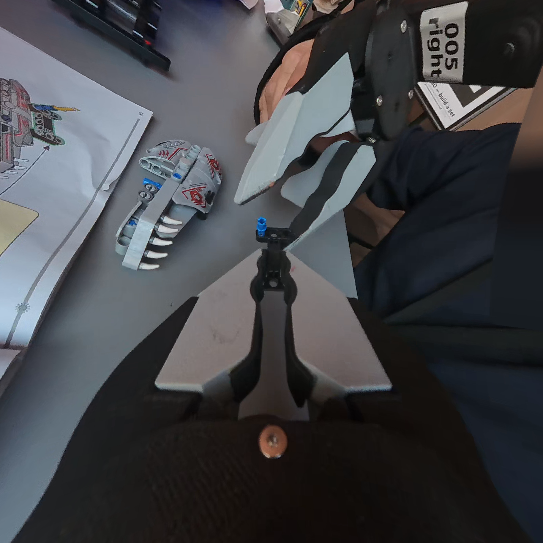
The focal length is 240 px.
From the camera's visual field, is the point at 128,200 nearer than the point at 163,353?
No

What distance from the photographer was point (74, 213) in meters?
0.132

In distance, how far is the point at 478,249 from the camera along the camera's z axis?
24.3 centimetres

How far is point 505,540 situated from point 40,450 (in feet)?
0.459

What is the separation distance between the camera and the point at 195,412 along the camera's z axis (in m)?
0.060

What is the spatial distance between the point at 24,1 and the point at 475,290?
442 millimetres

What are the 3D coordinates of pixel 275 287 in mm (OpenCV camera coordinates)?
(3, 10, 146)

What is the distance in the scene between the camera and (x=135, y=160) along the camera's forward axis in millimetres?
175

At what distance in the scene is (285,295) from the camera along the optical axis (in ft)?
0.356

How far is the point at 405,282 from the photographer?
0.287 meters

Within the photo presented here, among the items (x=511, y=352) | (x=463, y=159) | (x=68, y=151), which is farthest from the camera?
(x=463, y=159)

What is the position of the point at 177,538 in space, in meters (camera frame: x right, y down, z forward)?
(-0.015, 0.043, 0.038)

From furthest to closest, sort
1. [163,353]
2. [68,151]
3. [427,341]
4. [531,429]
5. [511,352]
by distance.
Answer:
[427,341] > [511,352] > [531,429] > [68,151] > [163,353]

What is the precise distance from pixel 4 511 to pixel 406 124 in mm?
291

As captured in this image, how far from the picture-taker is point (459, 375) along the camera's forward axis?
230 millimetres

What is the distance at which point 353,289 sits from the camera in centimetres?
26.7

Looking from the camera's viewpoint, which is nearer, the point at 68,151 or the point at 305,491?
the point at 305,491

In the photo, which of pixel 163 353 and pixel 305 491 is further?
pixel 163 353

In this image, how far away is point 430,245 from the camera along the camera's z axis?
279 millimetres

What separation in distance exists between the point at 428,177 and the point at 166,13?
38.9 cm

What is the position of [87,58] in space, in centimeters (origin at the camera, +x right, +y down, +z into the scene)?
(-14.1, -16.4, 19.0)

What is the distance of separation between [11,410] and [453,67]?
283 mm

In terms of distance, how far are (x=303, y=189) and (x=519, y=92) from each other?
2.454 metres
